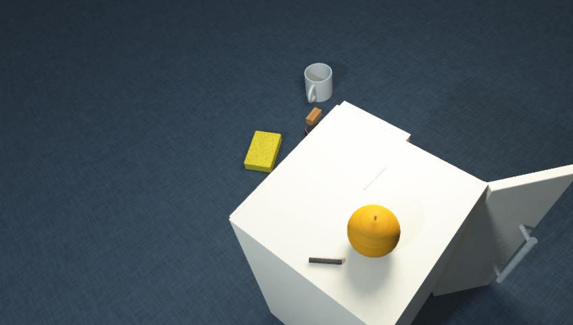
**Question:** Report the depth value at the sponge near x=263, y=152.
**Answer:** 1.123 m

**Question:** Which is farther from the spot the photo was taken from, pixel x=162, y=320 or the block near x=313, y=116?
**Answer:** The block near x=313, y=116

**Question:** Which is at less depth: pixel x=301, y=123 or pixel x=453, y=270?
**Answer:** Pixel x=453, y=270

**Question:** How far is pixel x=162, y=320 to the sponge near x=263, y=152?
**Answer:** 0.465 m

